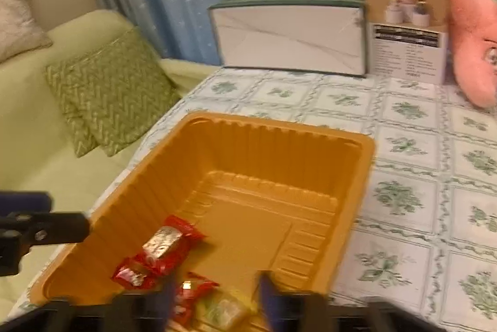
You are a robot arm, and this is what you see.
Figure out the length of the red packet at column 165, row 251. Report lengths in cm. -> I'd guess 5.6 centimetres.
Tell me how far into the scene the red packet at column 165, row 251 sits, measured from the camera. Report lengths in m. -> 0.293 metres.
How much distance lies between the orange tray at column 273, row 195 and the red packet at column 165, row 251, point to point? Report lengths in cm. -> Roughly 13.1 centimetres in a straight line.
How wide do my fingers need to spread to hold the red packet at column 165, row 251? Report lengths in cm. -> 3.7 centimetres wide.
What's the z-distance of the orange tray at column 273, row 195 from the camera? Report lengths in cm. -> 35.0 centimetres from the camera.
